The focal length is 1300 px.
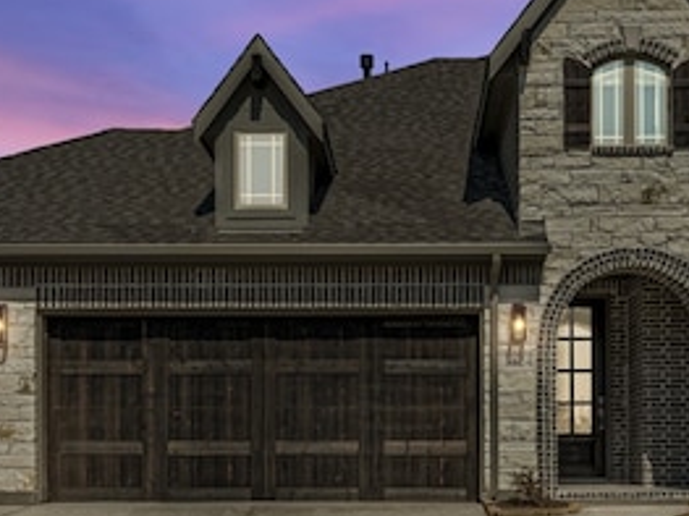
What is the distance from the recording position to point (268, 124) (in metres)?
19.1

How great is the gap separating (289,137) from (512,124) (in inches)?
132

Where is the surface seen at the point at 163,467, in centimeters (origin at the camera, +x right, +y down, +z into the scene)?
(-258, 299, 1874)

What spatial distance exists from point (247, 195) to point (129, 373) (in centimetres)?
308

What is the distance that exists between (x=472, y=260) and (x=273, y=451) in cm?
394

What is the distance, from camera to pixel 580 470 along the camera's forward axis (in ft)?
67.4

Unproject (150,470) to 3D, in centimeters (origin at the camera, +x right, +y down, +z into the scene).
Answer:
(-277, 303, 1876)

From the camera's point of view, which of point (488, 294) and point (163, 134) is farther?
point (163, 134)

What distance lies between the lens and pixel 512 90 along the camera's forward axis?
62.6 feet

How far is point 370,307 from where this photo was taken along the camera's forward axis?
60.6ft

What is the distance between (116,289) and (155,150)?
465 centimetres

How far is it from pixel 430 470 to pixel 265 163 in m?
5.02

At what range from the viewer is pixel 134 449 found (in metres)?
18.8

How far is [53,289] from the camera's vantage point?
18652mm

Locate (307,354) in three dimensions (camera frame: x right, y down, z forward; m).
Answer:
(-0.52, 1.38, 18.69)

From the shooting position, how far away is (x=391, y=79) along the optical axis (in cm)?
2560

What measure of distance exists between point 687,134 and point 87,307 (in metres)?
8.89

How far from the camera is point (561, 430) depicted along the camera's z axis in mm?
20553

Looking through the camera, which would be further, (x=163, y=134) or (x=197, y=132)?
(x=163, y=134)

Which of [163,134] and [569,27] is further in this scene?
[163,134]

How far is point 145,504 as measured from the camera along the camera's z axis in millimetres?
18601
